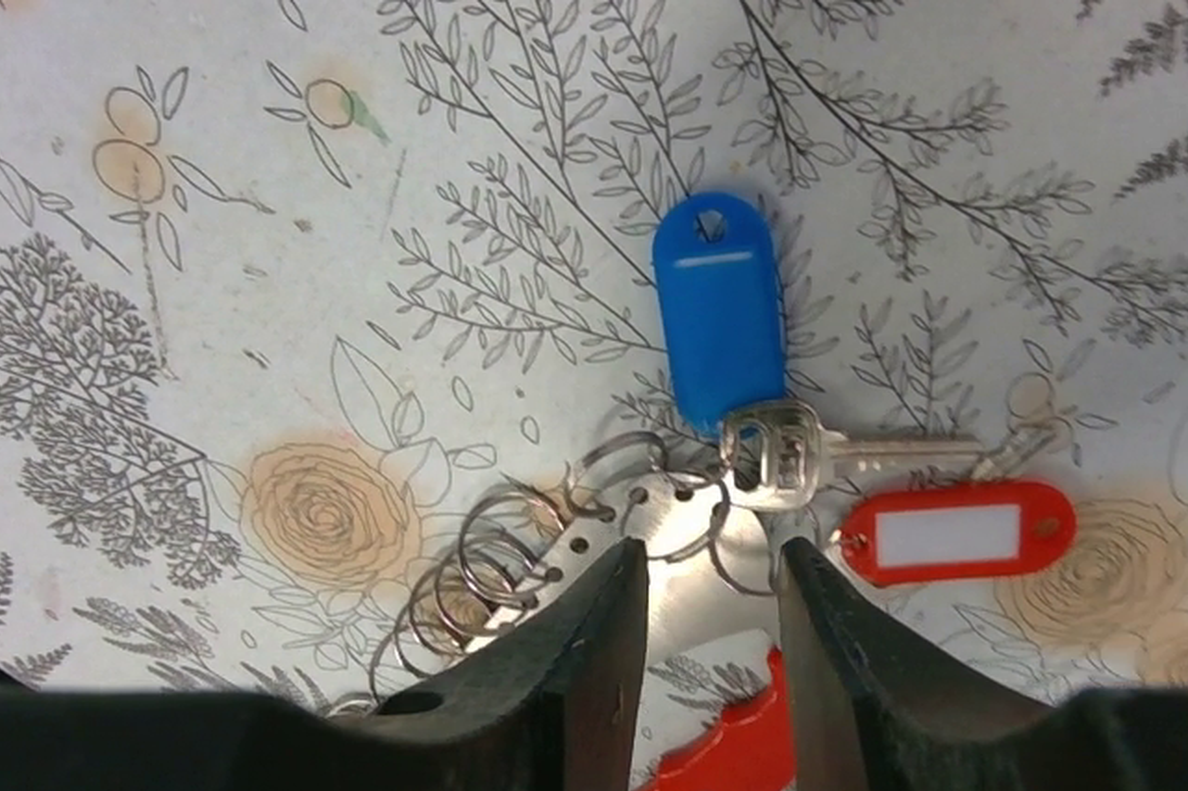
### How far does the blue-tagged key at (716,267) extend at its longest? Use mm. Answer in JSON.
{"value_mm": 41}

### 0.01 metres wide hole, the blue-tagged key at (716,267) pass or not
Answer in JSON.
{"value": false}

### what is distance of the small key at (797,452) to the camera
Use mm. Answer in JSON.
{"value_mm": 164}

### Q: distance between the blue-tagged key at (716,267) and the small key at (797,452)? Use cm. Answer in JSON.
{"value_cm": 4.2}

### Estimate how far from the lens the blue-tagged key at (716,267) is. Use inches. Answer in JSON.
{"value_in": 5.8}

